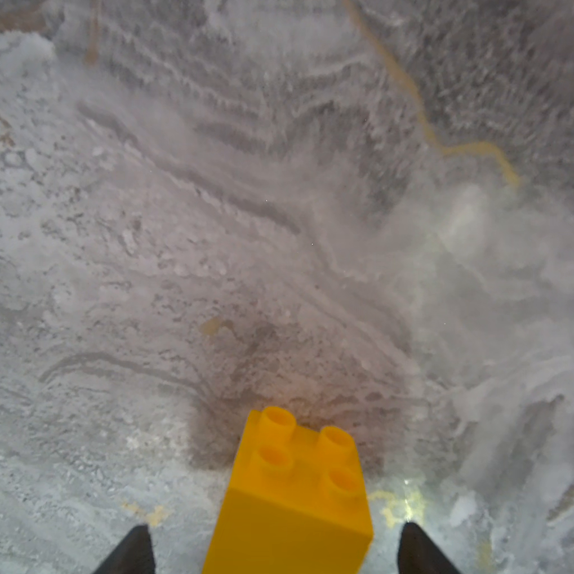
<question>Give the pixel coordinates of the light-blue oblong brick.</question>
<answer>I don't see the light-blue oblong brick anywhere in the frame.</answer>
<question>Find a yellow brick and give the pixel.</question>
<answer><290, 545></answer>
